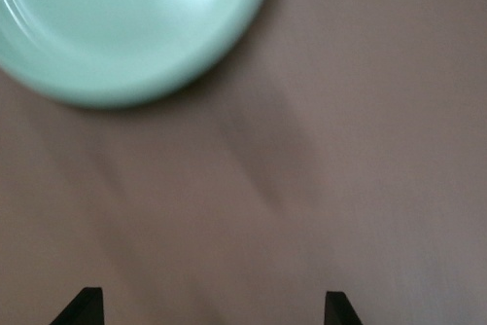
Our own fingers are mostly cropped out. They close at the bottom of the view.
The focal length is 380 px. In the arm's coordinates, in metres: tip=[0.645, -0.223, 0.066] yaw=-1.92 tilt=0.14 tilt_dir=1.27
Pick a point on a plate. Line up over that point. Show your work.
Plate: at (109, 18)
Where the gripper would land: (236, 260)
Error right in the picture: about -0.070 m
Error up in the picture: about 0.146 m
Picture right, in the arm's axes = (cos(yaw), sin(yaw)) = (cos(-1.92), sin(-1.92)) = (-0.342, -0.940)
Picture up, in the arm's axes = (-sin(yaw), cos(yaw)) = (0.940, -0.342)
Move = error right * picture right + error up * picture up = -0.070 * (-0.342, -0.940) + 0.146 * (0.940, -0.342) = (0.161, 0.016) m
Goal = tip + move = (0.645, -0.223) + (0.161, 0.016) = (0.806, -0.207) m
Distance to move = sqrt(0.161^2 + 0.016^2) = 0.162 m
Lined up before the move (within 0.02 m)? 0.162 >= 0.02, so no
